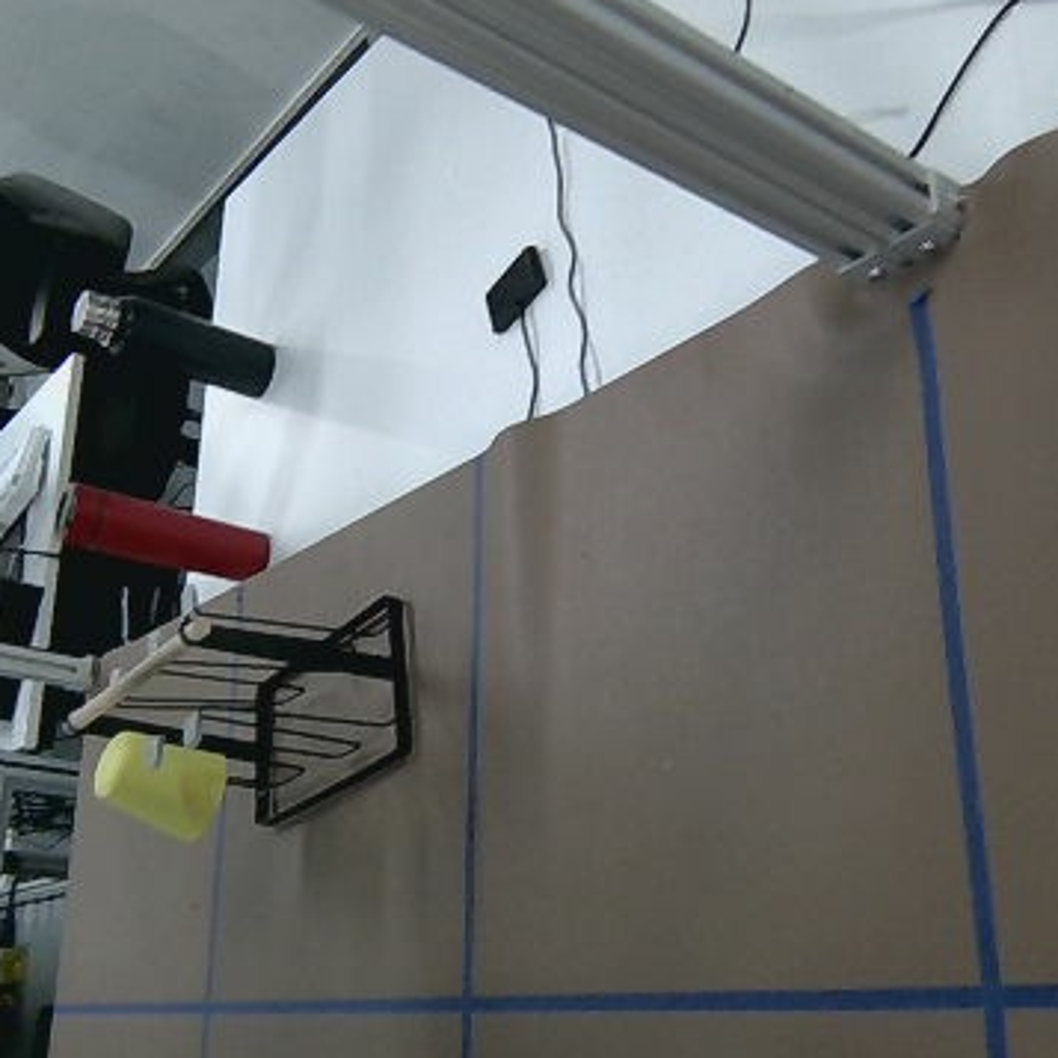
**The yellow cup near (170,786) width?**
The yellow cup near (170,786): about 6.3 cm.

